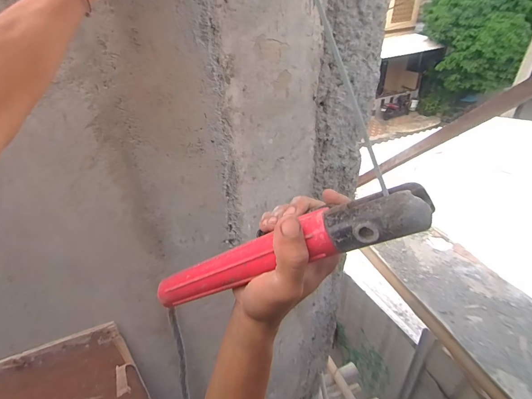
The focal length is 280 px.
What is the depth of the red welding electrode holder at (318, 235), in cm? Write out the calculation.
Opposite edges: (160, 284), (432, 201)
Actual size ≈ 24.2 cm
Size in the image = √((432 − 160)² + (284 − 201)²) = 284 px
Depth = focal length × actual size / size in the image = 280 × 24.2 / 284 = 23.9 cm
